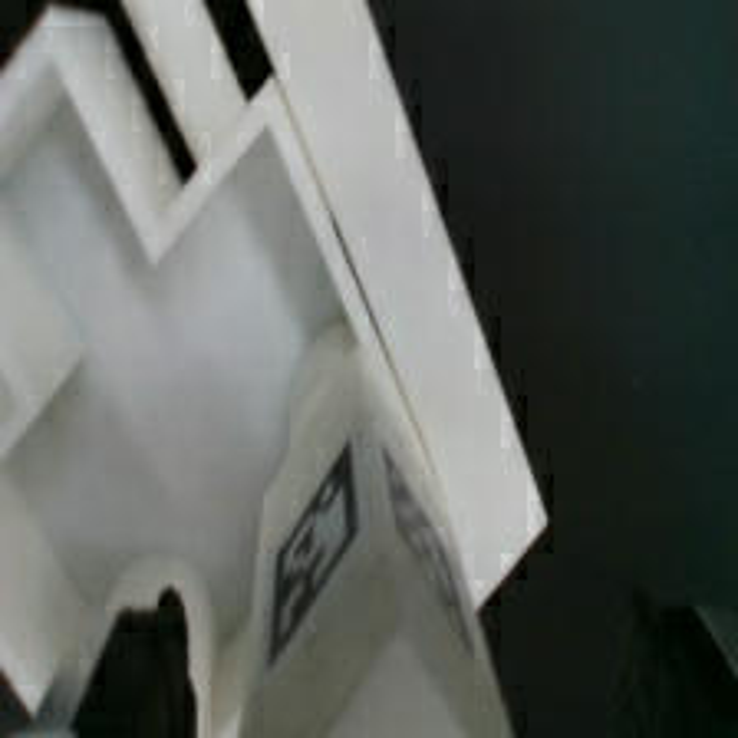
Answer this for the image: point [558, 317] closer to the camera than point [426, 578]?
no
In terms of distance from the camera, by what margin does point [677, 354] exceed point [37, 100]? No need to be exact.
approximately 0.05 m
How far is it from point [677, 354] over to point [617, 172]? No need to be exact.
approximately 0.04 m
